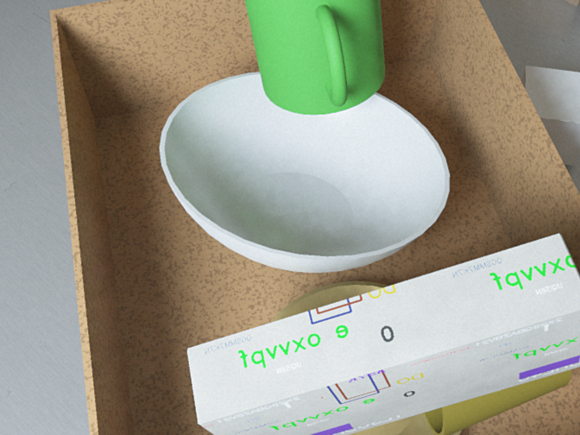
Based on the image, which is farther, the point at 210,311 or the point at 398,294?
the point at 210,311

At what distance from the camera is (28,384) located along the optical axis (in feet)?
1.785

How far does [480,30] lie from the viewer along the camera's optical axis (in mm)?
561

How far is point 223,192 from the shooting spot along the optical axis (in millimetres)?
554

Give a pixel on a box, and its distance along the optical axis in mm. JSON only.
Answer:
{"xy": [399, 348], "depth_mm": 360}

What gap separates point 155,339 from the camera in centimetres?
55.6

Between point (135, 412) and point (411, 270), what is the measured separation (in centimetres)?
21.9

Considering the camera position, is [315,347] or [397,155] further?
[397,155]

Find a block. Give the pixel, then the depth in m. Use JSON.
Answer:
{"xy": [562, 107], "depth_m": 0.595}

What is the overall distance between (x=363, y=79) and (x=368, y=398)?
0.755 feet

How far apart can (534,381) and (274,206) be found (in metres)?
0.209

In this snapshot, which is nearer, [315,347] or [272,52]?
[315,347]

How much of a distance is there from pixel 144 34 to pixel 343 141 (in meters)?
0.171

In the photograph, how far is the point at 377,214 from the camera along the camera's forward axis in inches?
21.81

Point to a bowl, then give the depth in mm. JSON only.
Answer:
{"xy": [303, 177], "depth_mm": 580}

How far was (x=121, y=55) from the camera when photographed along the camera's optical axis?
61.4 centimetres

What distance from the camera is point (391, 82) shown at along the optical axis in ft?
2.226

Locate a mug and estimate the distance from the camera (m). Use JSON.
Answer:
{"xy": [305, 55], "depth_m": 0.505}

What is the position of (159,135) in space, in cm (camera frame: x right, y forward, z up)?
(-10.8, 65.4, 6.8)

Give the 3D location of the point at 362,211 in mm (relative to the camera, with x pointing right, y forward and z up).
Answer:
(52, 560, 4)

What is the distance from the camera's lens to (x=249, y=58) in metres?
0.647
